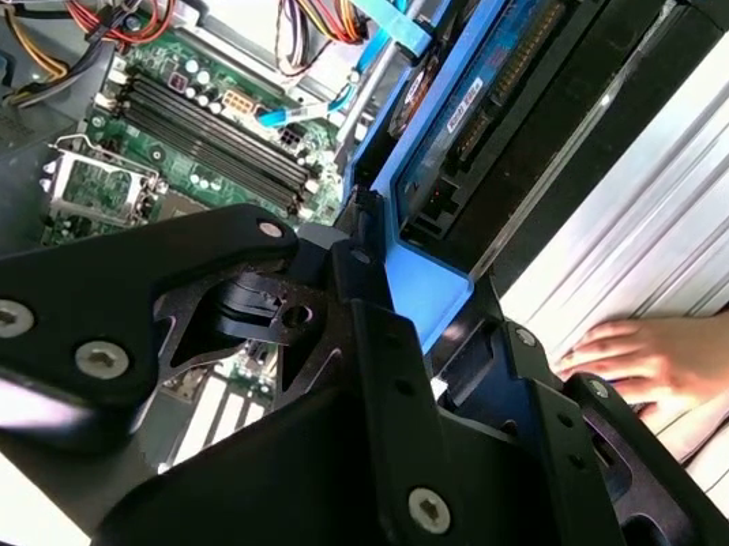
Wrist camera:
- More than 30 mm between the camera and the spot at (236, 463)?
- Yes
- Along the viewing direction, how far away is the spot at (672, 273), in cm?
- About 43.7 cm
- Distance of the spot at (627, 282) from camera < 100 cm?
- Yes
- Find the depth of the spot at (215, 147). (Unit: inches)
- About 15.1 in
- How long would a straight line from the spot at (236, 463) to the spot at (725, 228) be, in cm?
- About 46.8 cm
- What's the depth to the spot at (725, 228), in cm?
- About 41.6 cm
